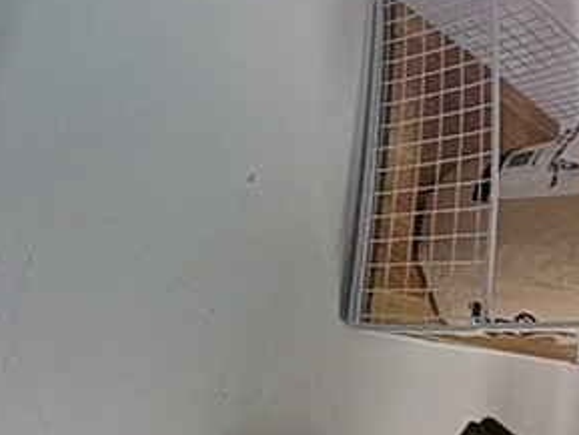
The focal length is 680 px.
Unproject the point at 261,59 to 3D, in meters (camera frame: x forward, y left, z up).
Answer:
(0.329, 0.013, 0.077)

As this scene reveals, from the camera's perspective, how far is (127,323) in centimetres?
27.0

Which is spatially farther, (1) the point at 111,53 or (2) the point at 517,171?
(2) the point at 517,171

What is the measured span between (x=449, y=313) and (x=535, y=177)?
0.302ft

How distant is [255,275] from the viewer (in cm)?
31.8

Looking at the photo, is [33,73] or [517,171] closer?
[33,73]

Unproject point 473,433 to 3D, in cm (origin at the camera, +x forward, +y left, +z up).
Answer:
(10.0, -2.9, -3.3)

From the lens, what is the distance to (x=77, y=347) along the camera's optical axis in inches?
9.95

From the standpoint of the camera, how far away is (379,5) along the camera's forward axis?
15.76 inches

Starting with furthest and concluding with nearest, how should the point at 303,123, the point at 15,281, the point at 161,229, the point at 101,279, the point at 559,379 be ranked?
the point at 559,379
the point at 303,123
the point at 161,229
the point at 101,279
the point at 15,281

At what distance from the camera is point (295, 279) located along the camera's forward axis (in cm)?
33.6

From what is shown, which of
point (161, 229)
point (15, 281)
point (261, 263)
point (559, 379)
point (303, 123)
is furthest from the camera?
point (559, 379)

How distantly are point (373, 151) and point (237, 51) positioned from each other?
0.104 m

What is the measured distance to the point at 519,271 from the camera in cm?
34.2

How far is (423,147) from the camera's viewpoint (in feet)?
1.305

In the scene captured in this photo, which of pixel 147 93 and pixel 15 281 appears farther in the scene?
pixel 147 93

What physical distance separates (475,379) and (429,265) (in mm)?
124

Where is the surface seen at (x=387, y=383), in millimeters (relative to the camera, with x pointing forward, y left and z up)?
(384, -58, -95)

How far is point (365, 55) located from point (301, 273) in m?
0.135

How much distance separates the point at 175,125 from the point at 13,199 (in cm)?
8.2

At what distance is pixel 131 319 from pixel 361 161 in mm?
165

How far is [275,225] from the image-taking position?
32.9cm

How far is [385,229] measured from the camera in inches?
14.55
